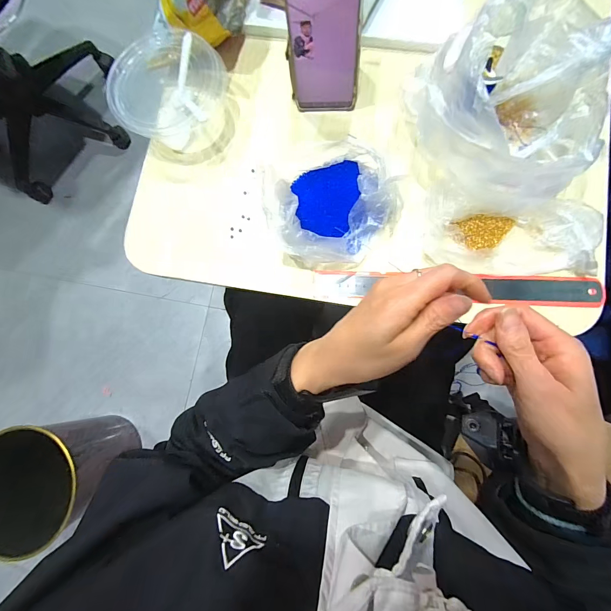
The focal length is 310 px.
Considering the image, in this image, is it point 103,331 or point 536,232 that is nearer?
point 536,232

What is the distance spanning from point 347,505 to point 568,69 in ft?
1.535

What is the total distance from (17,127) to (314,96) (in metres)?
1.075

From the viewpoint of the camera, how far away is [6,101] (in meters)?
0.904

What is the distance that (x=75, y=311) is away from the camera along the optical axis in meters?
0.924

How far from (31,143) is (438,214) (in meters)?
1.247

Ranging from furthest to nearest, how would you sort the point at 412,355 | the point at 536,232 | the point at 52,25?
1. the point at 52,25
2. the point at 536,232
3. the point at 412,355

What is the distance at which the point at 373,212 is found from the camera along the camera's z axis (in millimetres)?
360

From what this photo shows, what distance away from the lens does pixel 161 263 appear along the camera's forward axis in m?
0.391

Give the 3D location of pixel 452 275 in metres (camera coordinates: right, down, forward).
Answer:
(0.098, -0.020, 0.205)

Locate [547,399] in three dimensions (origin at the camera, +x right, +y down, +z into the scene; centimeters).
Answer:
(15.3, 5.9, 19.5)

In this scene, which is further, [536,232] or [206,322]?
[206,322]

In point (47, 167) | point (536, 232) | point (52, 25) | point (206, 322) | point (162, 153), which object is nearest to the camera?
point (536, 232)

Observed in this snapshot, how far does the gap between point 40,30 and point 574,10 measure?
1.626m

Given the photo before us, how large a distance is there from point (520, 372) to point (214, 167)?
41.4cm

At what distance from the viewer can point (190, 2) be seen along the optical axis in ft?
1.186

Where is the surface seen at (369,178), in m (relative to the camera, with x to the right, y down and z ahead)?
(0.074, -0.146, 0.357)

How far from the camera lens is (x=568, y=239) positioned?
34.0cm

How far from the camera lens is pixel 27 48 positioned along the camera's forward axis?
43.00 inches

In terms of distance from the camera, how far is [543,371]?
0.661 ft

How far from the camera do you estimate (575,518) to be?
22.4cm

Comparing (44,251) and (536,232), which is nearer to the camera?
(536,232)

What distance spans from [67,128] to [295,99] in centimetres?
99.5
